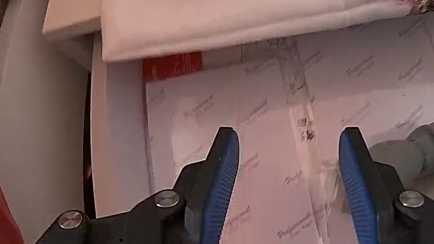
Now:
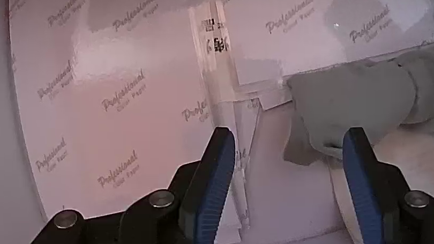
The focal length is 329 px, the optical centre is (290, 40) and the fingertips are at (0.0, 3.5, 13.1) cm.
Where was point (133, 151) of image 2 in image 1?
[247, 206]
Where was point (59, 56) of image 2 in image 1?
[193, 140]
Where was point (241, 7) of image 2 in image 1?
[324, 109]
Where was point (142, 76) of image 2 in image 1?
[257, 155]
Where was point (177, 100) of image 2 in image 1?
[281, 171]
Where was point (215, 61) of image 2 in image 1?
[307, 146]
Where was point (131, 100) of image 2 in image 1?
[248, 171]
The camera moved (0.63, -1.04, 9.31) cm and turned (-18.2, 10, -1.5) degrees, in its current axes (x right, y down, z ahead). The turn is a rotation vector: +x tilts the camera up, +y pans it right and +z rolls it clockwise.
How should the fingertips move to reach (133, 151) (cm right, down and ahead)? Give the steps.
In image 1: (247, 206)
Lens distortion: too large to triangulate
Depth ≈ 15.3 cm
Right of the camera ≈ -8.4 cm
Down from the camera ≈ 5.9 cm
From the fingertips = (right, down, depth) - fingertips = (-8.4, 5.9, 15.3) - (0.0, 3.5, 13.1) = (-8.4, 2.4, 2.2) cm
Would closing now pinch that exact spot? no
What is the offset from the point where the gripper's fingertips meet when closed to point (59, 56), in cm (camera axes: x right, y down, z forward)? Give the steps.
In image 1: (193, 140)
Lens distortion: too large to triangulate
Depth ≈ 15.2 cm
Right of the camera ≈ -13.1 cm
Down from the camera ≈ 0.9 cm
From the fingertips = (right, down, depth) - fingertips = (-13.1, 0.9, 15.2) - (0.0, 3.5, 13.1) = (-13.1, -2.6, 2.1) cm
Would closing now pinch that exact spot? no
